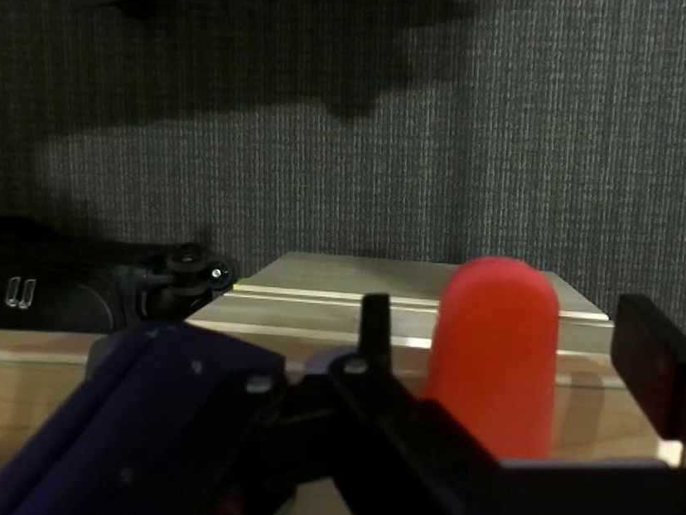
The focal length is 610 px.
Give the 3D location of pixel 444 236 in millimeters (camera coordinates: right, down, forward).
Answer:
(159, -32, 941)

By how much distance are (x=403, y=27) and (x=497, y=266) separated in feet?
2.665

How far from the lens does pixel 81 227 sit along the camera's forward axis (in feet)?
3.301

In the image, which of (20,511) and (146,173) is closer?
(20,511)

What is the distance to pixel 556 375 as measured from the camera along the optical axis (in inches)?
7.14

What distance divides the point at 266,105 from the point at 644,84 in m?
0.567

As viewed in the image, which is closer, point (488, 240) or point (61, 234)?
point (488, 240)

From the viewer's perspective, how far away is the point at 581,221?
0.914 m

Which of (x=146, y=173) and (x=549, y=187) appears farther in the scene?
(x=146, y=173)

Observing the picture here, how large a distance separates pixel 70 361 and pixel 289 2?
32.38 inches

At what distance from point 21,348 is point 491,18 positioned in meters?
0.841

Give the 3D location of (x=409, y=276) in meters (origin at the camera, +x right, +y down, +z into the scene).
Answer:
(0.085, 0.024, 0.763)

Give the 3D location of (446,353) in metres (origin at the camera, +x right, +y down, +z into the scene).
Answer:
(0.029, 0.027, 0.165)

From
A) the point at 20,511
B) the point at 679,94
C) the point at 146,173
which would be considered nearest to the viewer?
the point at 20,511

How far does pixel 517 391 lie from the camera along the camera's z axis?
6.43 inches

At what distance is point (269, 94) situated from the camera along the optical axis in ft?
3.078

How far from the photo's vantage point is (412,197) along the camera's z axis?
937mm

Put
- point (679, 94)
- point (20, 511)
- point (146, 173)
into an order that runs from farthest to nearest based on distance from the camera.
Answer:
point (146, 173), point (679, 94), point (20, 511)

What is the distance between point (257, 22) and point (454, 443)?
3.033 ft

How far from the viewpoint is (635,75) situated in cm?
87.2

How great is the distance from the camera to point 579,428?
18.2cm

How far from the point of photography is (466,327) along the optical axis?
0.536 feet

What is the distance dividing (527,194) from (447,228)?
133 mm
